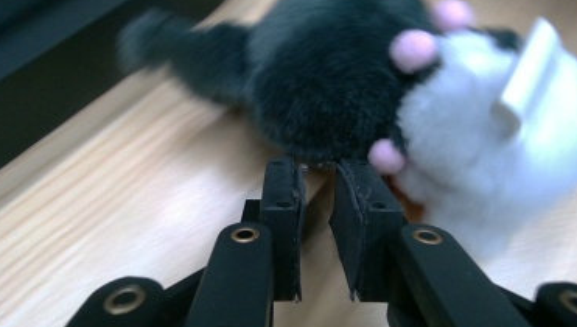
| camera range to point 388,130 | 9.2 cm |
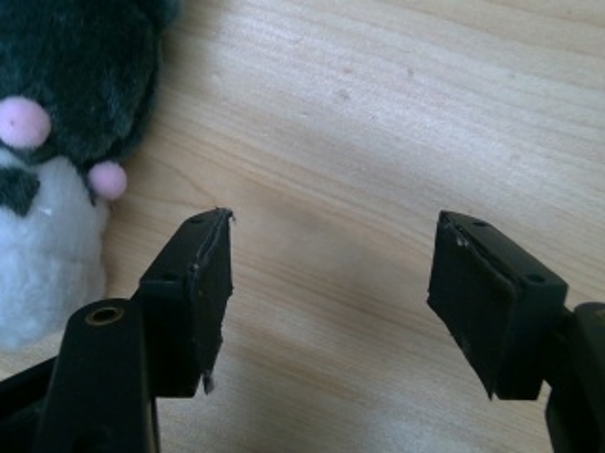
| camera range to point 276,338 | 12.8 cm |
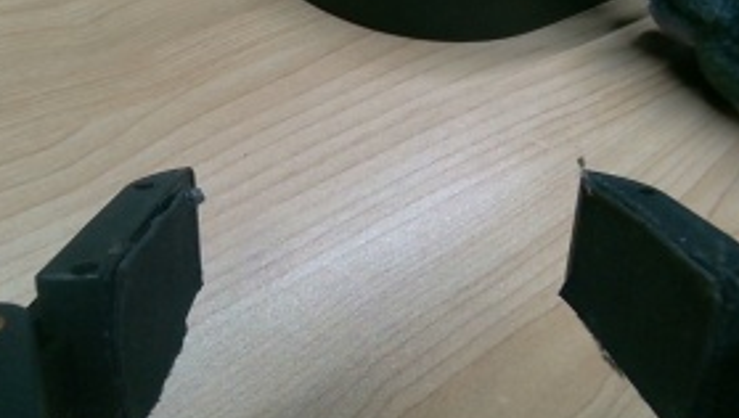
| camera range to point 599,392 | 14.4 cm |
